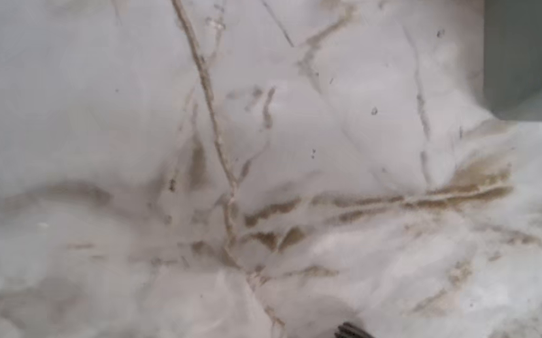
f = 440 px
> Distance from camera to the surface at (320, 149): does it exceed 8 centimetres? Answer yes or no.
Yes.
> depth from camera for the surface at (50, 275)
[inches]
4.9
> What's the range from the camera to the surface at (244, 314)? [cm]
12.2
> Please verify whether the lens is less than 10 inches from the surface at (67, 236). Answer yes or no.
Yes.
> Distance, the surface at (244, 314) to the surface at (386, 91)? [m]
0.072
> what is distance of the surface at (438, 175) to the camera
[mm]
126
